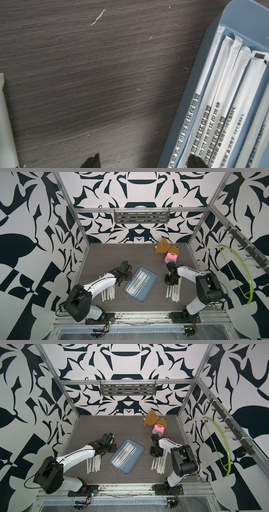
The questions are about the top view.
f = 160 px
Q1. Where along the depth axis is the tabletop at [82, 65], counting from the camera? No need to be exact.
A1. 16 cm

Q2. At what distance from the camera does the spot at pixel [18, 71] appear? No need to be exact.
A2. 16 cm

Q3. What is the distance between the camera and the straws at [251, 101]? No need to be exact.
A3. 18 cm

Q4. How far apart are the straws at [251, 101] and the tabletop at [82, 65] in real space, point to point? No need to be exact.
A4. 20 cm

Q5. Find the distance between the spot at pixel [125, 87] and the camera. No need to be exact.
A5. 17 cm

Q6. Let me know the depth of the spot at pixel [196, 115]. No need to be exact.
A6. 17 cm

